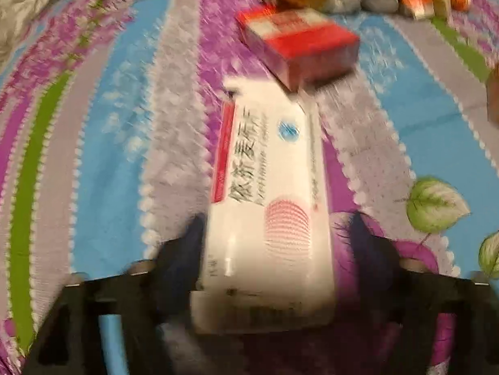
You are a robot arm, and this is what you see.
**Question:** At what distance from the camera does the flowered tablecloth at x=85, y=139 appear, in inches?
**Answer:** 6.1 in.

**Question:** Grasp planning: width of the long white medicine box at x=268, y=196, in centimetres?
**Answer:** Just about 5.1 cm.

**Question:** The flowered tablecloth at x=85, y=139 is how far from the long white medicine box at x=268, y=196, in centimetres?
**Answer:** It's about 16.0 cm.

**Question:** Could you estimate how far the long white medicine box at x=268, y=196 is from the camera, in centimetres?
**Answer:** Depth: 10.2 cm.

